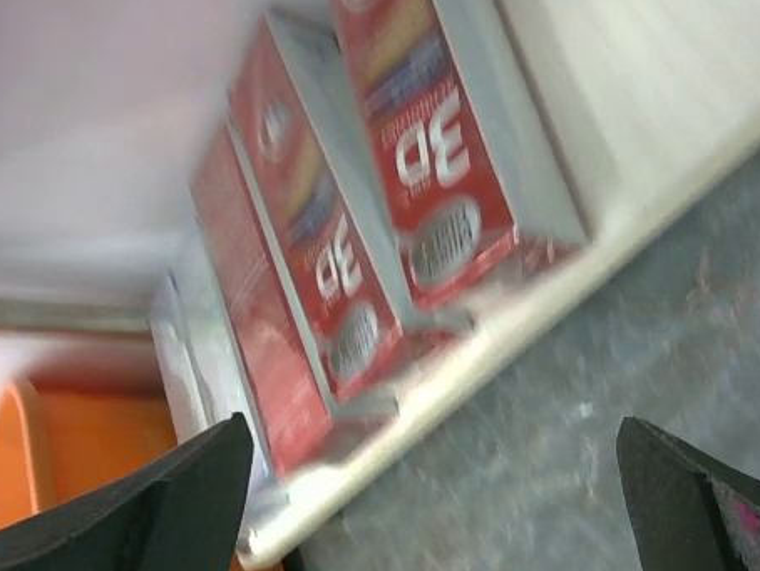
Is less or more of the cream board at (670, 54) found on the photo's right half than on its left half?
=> More.
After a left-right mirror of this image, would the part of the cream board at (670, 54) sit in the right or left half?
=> Left.
